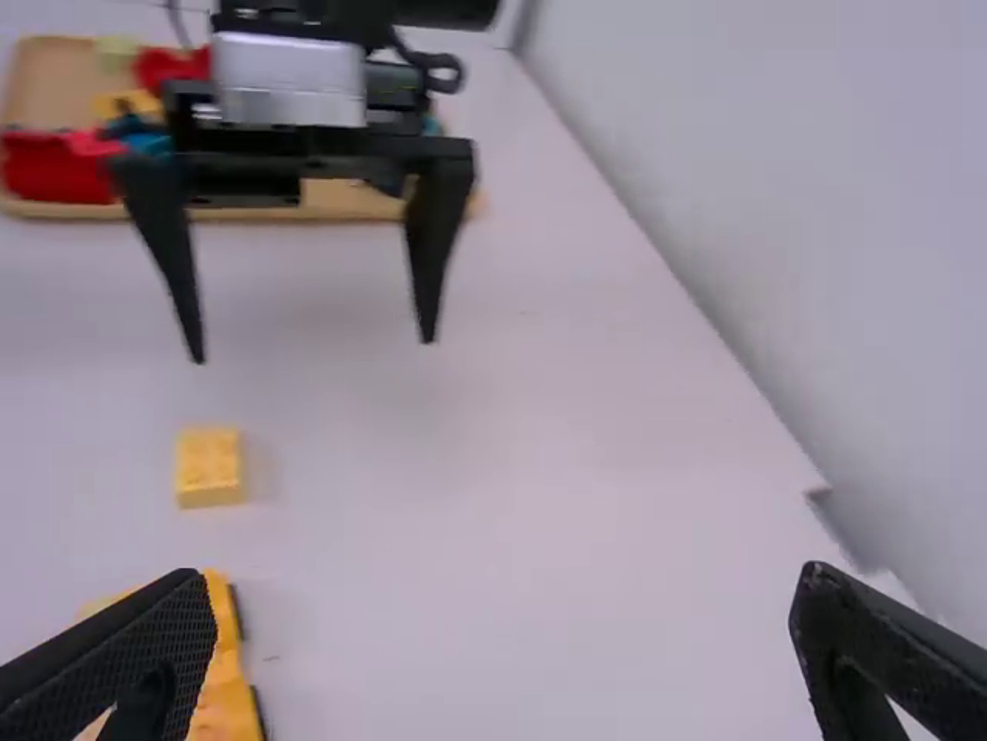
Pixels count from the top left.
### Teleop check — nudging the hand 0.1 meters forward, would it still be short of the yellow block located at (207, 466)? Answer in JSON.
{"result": true}

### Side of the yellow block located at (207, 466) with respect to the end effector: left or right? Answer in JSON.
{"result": "left"}

